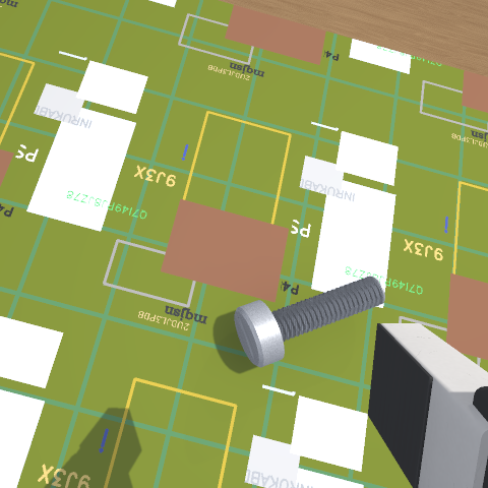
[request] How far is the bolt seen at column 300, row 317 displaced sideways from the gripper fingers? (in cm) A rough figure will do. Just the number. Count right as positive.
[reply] 5
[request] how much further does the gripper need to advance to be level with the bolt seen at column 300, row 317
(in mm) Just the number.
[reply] 116
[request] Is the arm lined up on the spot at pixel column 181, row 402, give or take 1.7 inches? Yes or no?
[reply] No.
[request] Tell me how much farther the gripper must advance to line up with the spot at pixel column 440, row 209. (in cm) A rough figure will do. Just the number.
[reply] 18
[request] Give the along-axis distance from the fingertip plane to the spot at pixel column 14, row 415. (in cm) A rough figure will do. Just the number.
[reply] 10
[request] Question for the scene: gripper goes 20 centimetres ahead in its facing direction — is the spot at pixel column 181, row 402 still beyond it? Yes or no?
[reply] No.
